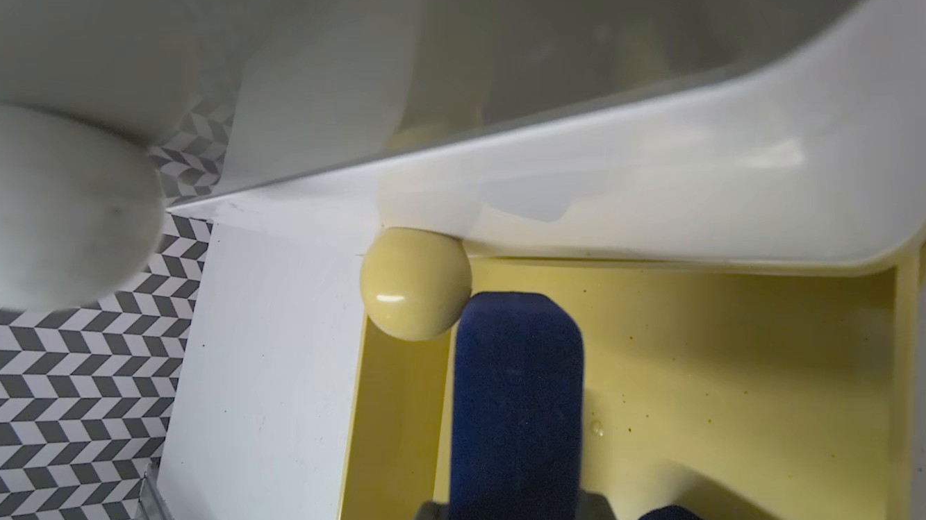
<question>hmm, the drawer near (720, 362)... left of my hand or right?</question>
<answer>Right.</answer>
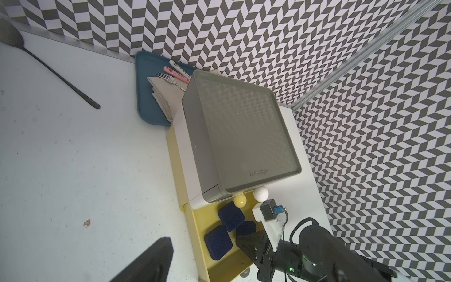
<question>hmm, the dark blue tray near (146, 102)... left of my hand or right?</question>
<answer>Left.</answer>
